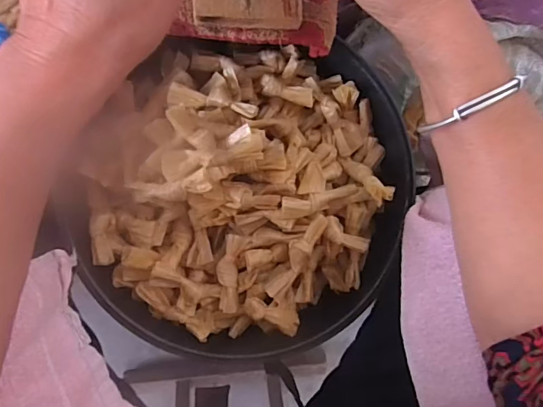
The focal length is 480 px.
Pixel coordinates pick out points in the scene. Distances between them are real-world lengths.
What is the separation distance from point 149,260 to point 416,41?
28.3cm

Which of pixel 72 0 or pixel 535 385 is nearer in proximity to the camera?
pixel 72 0

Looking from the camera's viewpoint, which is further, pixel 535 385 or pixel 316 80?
pixel 316 80

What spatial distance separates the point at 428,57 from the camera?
9.82 inches

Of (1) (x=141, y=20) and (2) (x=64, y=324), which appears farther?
(2) (x=64, y=324)

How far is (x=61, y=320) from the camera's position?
35.5 cm

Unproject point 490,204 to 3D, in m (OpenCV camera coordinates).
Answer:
(0.123, 0.001, 0.266)

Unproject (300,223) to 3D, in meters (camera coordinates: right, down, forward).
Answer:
(0.027, 0.018, 0.444)

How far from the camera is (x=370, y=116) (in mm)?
454

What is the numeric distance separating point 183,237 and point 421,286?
215mm

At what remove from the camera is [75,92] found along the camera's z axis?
0.232 metres

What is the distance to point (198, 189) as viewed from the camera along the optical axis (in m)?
0.386

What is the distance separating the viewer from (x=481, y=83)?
24.5 cm

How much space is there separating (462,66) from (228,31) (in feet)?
0.555

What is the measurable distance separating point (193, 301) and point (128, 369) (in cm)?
39.5

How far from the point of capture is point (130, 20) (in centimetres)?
22.7

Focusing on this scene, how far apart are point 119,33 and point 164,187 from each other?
0.612 feet

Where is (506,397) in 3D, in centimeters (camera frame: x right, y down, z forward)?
(13.9, 11.5, 27.7)

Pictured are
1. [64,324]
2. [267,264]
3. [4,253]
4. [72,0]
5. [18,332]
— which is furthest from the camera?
[267,264]

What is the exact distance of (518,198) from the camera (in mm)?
255

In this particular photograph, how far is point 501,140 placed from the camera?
0.250 metres

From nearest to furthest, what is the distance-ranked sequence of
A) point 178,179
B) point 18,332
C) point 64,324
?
1. point 18,332
2. point 64,324
3. point 178,179

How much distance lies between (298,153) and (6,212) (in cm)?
25.6
